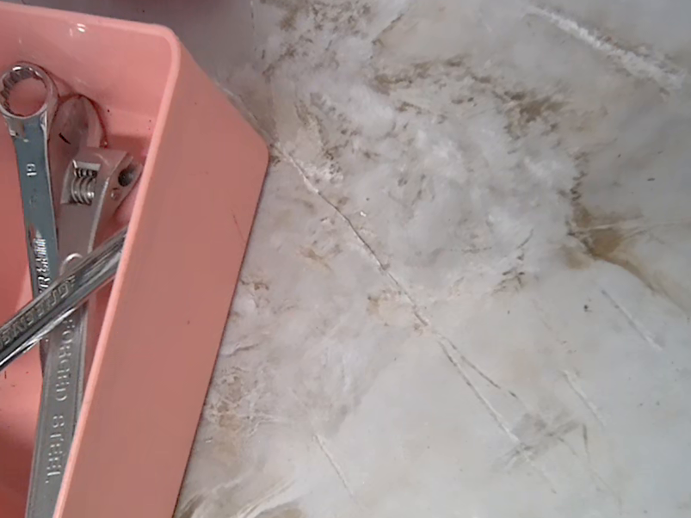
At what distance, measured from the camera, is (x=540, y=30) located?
257 mm

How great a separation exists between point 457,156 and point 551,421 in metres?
0.113

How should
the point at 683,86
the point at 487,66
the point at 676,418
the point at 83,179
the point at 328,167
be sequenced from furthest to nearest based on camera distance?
the point at 83,179 → the point at 328,167 → the point at 487,66 → the point at 683,86 → the point at 676,418

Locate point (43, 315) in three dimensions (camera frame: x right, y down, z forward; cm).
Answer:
(-13.9, 2.6, 27.0)

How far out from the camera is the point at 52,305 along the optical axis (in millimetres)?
272

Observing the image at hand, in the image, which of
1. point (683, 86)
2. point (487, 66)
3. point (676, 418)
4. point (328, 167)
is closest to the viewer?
point (676, 418)

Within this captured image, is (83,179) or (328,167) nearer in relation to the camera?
(328,167)

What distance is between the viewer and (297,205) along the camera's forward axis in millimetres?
287

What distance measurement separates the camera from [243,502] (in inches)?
10.65

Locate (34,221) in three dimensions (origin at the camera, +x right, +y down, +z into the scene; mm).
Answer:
(-156, -15, 302)

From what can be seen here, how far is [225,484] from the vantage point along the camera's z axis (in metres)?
0.276

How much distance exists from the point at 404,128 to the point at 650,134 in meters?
0.102

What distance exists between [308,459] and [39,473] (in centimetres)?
11.8

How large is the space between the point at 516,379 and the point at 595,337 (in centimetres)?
3.4

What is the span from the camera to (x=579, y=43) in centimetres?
25.0

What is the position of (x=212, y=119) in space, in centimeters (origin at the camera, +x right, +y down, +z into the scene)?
(-5.3, -5.1, 24.7)

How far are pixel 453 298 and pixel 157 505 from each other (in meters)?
0.165

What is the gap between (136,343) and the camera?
0.226 metres

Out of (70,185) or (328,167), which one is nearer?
(328,167)

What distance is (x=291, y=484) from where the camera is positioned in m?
0.263

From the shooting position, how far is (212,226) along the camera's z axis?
261 mm

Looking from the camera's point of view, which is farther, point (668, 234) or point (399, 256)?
point (399, 256)

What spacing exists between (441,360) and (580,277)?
0.214 feet
